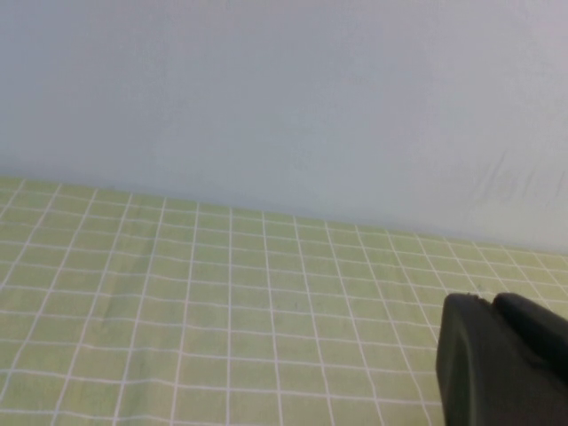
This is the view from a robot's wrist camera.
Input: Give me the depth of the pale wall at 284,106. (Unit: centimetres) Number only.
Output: 71.8
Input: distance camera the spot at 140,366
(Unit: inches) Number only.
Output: 20.0
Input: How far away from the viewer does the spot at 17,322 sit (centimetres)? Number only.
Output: 53.0
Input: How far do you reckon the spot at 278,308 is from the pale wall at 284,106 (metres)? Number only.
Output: 0.273
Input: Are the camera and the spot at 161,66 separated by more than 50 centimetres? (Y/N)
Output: Y.
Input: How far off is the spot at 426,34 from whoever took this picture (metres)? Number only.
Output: 0.666
